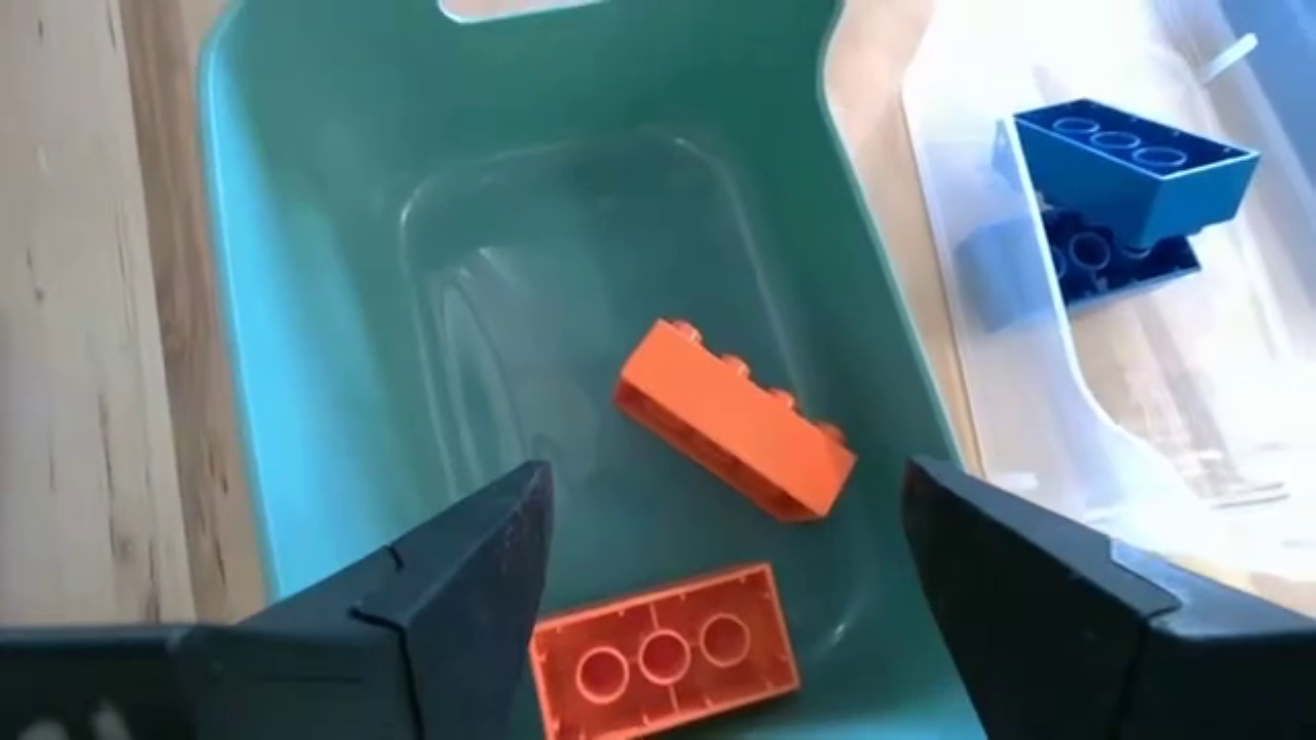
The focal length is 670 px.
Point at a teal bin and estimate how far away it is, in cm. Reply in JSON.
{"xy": [519, 183], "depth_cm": 21.5}
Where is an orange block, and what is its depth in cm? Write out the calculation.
Location: (650, 660)
Edges: (538, 692), (785, 626)
Apparent span = sqrt((785 - 538)^2 + (692 - 626)^2) = 256 px
Physical span: about 6.5 cm
Distance = focal length * physical span / apparent span = 670 * 6.5 / 256 = 17.0 cm
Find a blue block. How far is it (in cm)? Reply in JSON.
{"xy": [1154, 181], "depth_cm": 18.0}
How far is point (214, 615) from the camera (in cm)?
18.1
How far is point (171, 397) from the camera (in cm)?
19.2
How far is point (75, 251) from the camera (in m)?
0.199
